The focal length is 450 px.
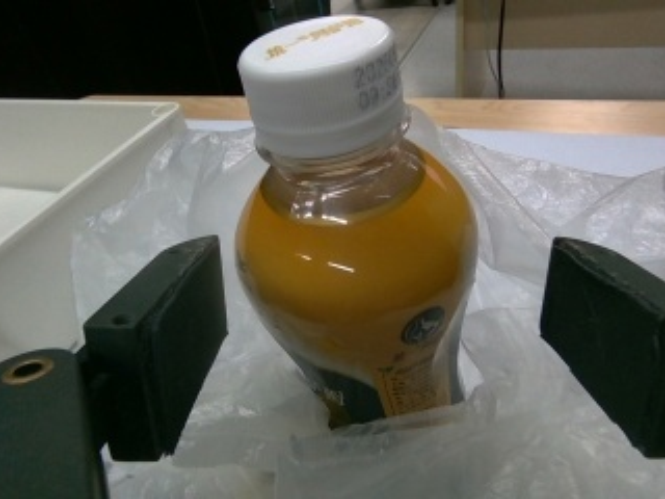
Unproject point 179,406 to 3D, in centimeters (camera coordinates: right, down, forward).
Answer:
(-2.5, 2.6, 7.5)

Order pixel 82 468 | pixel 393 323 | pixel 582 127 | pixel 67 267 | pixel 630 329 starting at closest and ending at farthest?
1. pixel 82 468
2. pixel 630 329
3. pixel 393 323
4. pixel 67 267
5. pixel 582 127

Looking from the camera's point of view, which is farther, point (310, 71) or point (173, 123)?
point (173, 123)

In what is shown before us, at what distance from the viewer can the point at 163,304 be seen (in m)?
0.072

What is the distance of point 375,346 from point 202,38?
1440 millimetres

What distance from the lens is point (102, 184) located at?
262mm

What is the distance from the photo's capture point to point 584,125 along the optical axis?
375 mm

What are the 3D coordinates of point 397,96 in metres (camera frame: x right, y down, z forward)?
(0.012, -0.028, 0.083)

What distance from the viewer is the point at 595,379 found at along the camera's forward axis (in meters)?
0.080

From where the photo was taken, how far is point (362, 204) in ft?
0.292

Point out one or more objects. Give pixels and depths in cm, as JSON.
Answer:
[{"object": "bottle", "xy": [352, 250], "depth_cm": 9.0}]

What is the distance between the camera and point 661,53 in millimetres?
1893

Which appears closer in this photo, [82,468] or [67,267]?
[82,468]

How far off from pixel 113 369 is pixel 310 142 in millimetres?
48

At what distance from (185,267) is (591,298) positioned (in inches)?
2.92

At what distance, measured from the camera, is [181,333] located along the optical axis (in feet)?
0.252

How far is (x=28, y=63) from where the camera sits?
4.181 feet

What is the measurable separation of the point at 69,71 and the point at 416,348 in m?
1.556
